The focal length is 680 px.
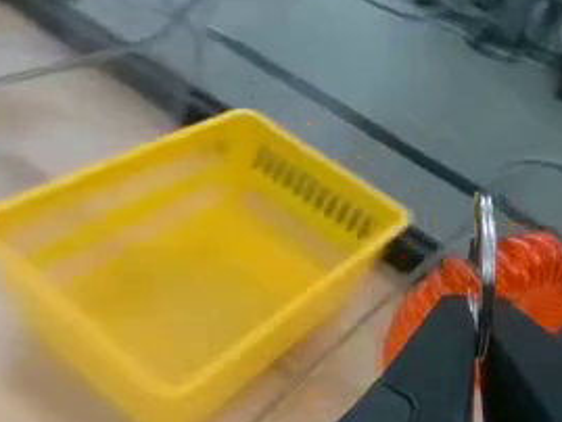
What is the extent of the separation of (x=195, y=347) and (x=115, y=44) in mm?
252

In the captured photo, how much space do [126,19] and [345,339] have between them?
0.289m

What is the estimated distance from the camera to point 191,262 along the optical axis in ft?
1.156

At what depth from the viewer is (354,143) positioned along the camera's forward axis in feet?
6.520

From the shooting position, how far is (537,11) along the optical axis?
2978mm

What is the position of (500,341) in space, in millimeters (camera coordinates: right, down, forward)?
(28, 17, 84)

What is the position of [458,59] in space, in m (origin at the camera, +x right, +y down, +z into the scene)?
(0.700, -0.598, 2.597)

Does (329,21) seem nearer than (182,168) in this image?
No

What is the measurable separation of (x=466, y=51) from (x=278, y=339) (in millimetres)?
2603

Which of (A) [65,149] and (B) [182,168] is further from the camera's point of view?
(A) [65,149]

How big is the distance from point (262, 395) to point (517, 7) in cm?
299.1

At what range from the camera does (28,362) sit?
0.983ft

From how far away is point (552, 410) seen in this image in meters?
0.065

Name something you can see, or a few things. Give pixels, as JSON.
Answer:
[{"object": "orange-red spring keychain", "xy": [496, 289]}]

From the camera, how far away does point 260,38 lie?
239.4 cm

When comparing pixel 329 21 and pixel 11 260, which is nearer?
pixel 11 260

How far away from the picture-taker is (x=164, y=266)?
1.135 ft

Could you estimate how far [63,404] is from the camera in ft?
0.942
